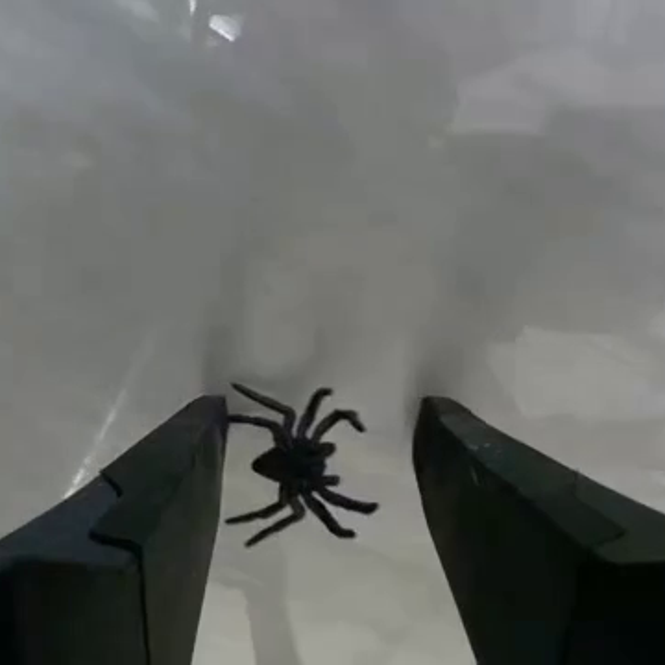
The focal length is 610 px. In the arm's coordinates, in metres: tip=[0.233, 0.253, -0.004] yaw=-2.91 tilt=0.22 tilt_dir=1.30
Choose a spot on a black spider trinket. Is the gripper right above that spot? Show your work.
Black spider trinket: at (296, 464)
Going straight down, the gripper lands at: (331, 427)
Gap right in the picture ≈ -0.006 m
Gap up in the picture ≈ -0.008 m
Picture right, in the arm's axes = (cos(yaw), sin(yaw)) = (cos(-2.91), sin(-2.91)) = (-0.973, -0.230)
Picture up, in the arm's axes = (-sin(yaw), cos(yaw)) = (0.230, -0.973)
Move = gap right · picture right + gap up · picture up = -0.006 · (-0.973, -0.230) + (-0.008) · (0.230, -0.973) = (0.004, 0.009) m
Target = tip + move = (0.233, 0.253) + (0.004, 0.009) = (0.237, 0.262) m
Length of the move = √(0.004² + 0.009²) = 0.010 m
Lined up (within 0.02 m)? 0.010 < 0.02, so yes
